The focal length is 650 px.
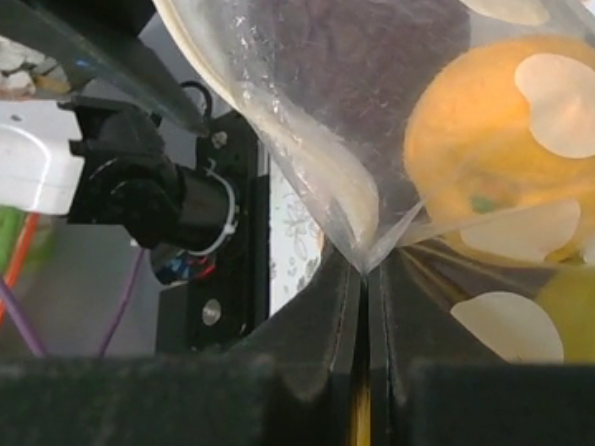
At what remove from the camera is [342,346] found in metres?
0.084

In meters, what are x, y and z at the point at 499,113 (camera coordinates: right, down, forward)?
(0.046, -0.025, 0.141)

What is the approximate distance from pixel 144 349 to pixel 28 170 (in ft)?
0.729

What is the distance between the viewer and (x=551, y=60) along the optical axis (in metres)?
0.151

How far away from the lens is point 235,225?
52.3 centimetres

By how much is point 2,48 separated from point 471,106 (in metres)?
0.919

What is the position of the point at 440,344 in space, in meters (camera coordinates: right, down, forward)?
(0.018, 0.015, 0.082)

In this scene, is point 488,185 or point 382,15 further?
point 382,15

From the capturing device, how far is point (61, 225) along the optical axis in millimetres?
737

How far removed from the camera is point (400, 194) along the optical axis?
0.132m

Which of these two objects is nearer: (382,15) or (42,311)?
(382,15)

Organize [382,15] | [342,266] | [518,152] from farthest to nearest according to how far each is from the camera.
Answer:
[382,15]
[518,152]
[342,266]

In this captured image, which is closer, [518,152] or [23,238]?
[518,152]

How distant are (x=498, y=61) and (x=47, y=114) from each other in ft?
1.144

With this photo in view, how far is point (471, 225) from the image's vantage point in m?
0.133

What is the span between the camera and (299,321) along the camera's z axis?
0.307 feet

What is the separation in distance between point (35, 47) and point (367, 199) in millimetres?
177

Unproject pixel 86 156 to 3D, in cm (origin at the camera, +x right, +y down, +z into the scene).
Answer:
(-13.1, -4.3, 42.3)

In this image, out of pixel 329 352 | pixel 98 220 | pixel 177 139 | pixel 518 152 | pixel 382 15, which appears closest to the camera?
pixel 329 352

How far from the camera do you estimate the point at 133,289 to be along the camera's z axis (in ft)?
2.029

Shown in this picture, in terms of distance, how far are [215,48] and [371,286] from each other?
6.8cm

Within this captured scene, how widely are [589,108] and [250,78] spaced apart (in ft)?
0.260

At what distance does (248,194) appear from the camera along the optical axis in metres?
0.531
